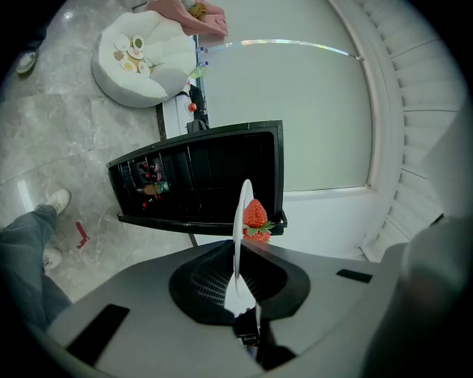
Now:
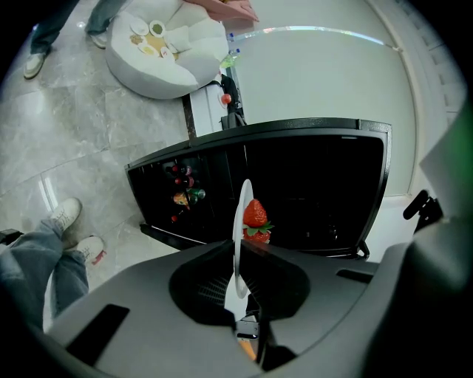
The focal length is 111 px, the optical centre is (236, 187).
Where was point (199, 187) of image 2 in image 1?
[165, 181]
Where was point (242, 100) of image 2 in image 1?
[207, 108]
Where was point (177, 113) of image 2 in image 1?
[151, 119]
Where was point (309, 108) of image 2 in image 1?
[263, 113]
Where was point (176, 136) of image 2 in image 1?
[149, 138]
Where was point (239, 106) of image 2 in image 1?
[205, 113]
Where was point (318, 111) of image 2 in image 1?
[272, 116]
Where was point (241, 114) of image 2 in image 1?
[205, 120]
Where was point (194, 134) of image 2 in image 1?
[164, 137]
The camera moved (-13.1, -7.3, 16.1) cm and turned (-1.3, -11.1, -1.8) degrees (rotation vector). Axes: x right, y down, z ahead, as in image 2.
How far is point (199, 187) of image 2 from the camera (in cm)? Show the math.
Match in image 1: (165, 181)
Lens distortion: too large to triangulate
Depth: about 60.0 cm
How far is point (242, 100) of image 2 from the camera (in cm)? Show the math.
Match in image 1: (207, 108)
Lens distortion: too large to triangulate
Depth: about 84.7 cm
